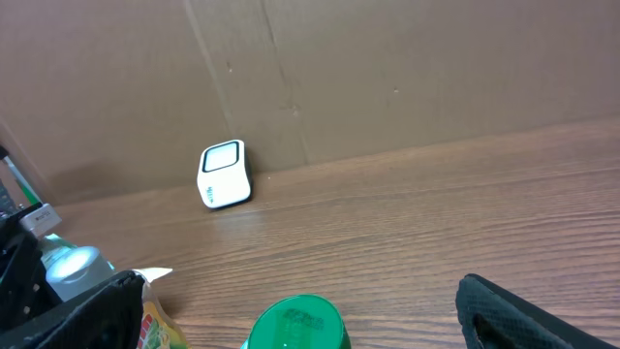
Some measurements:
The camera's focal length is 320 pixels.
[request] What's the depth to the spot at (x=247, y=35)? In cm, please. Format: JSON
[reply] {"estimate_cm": 57}
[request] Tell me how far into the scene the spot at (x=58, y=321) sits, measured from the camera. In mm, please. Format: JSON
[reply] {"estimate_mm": 61}
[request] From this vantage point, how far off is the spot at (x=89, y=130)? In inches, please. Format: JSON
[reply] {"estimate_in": 29}
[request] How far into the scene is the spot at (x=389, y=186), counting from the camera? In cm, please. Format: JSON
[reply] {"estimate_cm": 50}
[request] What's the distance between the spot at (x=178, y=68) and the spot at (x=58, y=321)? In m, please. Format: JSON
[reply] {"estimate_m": 0.64}
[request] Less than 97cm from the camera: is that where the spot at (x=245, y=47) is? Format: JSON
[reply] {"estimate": true}
